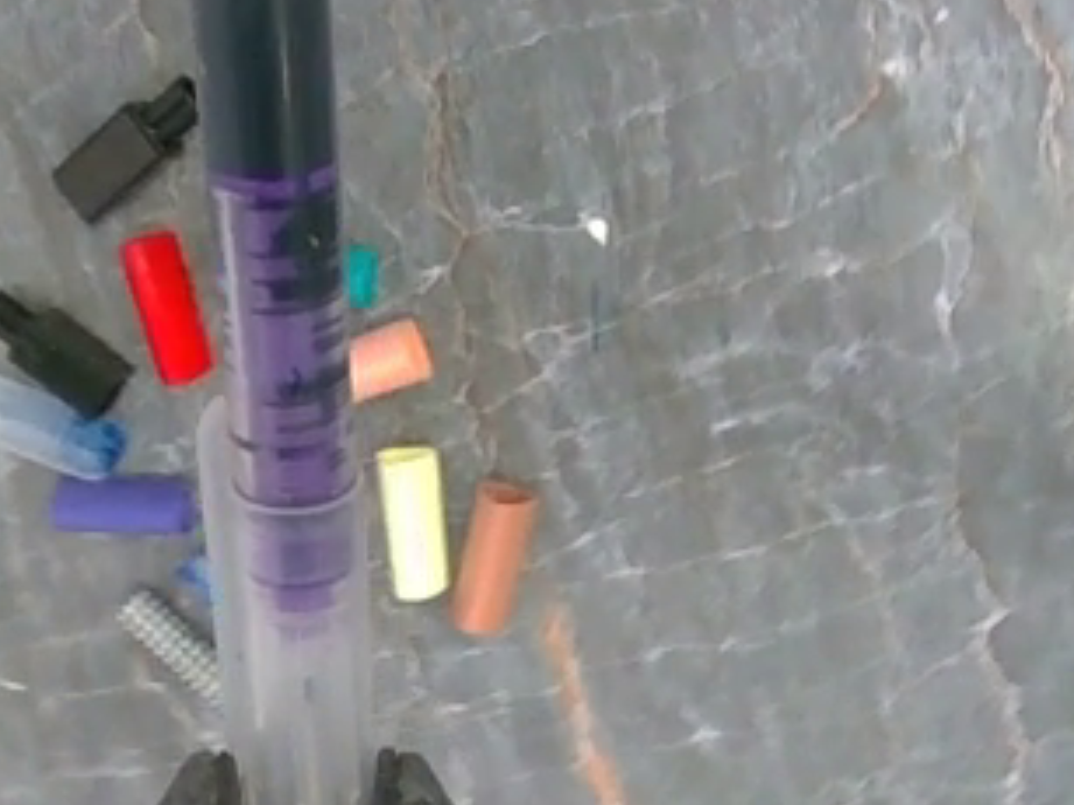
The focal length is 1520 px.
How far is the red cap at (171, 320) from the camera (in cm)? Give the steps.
Physical size ≈ 3.2 cm
Edge pixels: (144, 232), (191, 383)
Apparent size = sqrt((191 - 144)^2 + (383 - 232)^2) = 158 px
Distance = focal length * physical size / apparent size = 1520 * 3.2 / 158 = 30.8 cm
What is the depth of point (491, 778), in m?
0.339
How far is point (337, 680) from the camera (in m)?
0.127
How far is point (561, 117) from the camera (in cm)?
28.3
